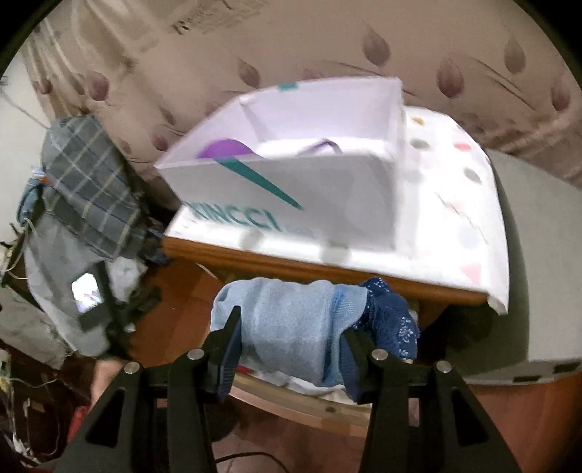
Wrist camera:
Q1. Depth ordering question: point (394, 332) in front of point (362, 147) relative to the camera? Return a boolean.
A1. True

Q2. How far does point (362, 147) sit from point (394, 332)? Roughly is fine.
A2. About 12 inches

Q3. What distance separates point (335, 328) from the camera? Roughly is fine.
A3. About 4 inches

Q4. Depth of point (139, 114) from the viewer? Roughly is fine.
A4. About 20 inches

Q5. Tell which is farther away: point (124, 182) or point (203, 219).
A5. Point (124, 182)

